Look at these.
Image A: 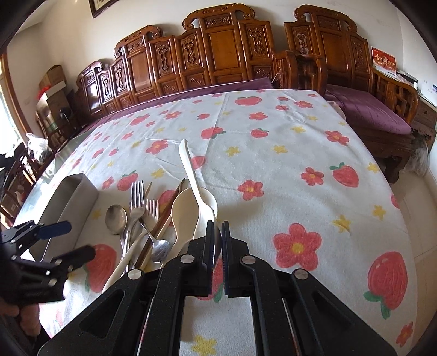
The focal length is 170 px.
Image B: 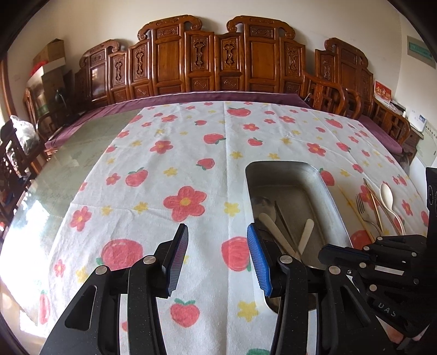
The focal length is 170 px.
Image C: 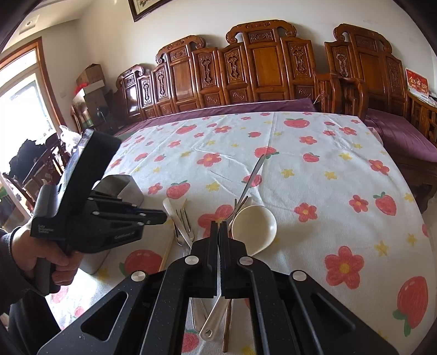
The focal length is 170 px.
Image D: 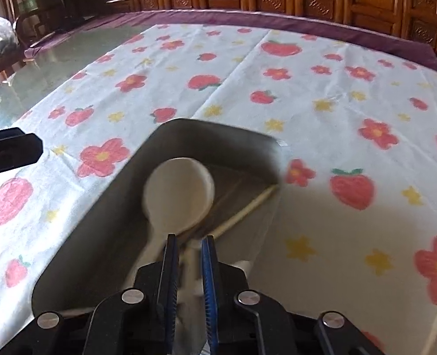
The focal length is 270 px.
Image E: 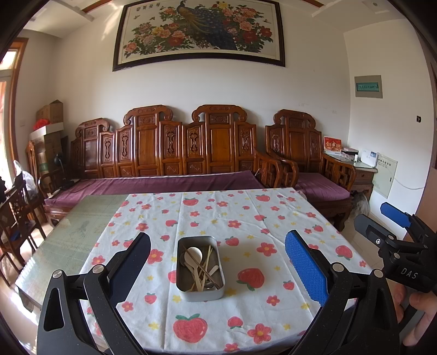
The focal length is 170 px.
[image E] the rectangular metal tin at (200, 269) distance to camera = 17.6 in
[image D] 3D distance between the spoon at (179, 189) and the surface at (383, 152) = 9.3 in
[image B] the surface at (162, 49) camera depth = 36.1 in
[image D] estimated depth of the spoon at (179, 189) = 8.6 in
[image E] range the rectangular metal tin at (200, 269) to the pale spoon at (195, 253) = 2.0 in
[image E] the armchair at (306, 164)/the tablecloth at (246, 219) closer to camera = the tablecloth
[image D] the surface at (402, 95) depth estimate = 14.1 in
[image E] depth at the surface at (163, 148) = 59.1 in
